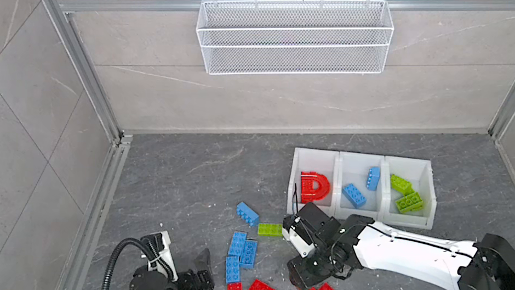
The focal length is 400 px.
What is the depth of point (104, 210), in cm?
107.9
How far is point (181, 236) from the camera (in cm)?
100.4
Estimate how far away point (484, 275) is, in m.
0.478
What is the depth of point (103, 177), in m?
1.192
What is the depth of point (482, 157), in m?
1.182
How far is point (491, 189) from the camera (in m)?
1.107
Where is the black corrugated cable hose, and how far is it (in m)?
(135, 241), 0.623 m
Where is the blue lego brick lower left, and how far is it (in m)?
(233, 261), 0.939 m
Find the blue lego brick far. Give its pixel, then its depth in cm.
(250, 216), 101.1 cm
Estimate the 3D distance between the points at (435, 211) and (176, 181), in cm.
69.1
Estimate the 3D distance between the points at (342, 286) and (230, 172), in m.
0.445
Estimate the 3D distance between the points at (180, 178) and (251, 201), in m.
0.221
